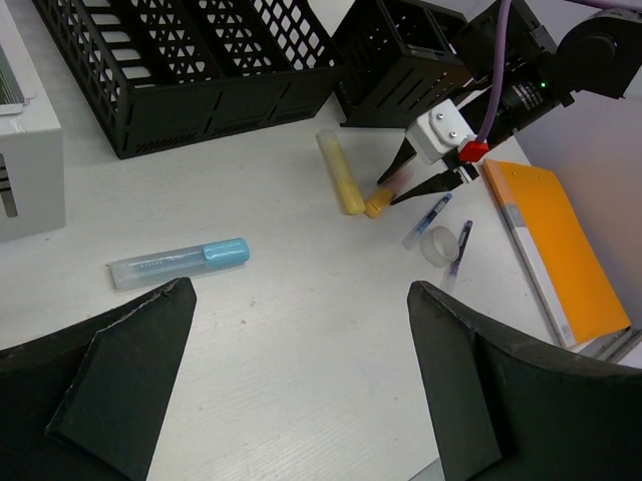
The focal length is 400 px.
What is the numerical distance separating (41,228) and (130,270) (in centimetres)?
7.2

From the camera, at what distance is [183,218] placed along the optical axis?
1.202 feet

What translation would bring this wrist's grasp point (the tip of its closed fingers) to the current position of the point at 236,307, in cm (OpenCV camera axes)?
(-6.4, 4.0, 20.7)

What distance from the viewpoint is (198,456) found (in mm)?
294

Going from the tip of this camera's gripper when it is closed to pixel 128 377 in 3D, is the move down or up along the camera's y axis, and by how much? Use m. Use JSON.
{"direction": "down", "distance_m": 0.018}

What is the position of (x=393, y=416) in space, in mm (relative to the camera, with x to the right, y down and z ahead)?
(80, 171, 389)

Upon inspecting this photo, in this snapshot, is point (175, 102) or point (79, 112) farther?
point (79, 112)

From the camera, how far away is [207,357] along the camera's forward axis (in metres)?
0.327

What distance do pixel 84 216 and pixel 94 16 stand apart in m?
0.235

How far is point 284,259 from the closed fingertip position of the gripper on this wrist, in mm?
254

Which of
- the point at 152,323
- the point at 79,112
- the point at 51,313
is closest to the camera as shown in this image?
the point at 152,323

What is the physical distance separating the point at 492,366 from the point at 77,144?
1.247ft

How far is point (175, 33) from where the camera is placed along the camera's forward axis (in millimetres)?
439

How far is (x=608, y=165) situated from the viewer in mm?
720

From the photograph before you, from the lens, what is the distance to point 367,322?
16.54 inches

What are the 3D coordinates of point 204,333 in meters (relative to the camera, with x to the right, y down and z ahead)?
(-0.093, 0.076, 0.333)

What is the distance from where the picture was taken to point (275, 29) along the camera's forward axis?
0.533m

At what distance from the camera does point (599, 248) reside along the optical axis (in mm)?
754

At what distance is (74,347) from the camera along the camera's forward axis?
0.272 feet

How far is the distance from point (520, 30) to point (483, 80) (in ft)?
0.180

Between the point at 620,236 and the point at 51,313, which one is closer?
the point at 51,313

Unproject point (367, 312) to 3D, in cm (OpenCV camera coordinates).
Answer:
(5.8, 7.3, 42.5)

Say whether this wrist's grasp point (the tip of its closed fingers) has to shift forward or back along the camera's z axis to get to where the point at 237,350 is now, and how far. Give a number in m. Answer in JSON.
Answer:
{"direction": "forward", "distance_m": 0.192}

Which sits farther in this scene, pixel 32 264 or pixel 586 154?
pixel 586 154

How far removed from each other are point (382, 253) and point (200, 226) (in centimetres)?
21.6

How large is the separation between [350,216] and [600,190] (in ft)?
1.869

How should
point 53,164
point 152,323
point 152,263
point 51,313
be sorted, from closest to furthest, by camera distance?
point 152,323, point 53,164, point 51,313, point 152,263
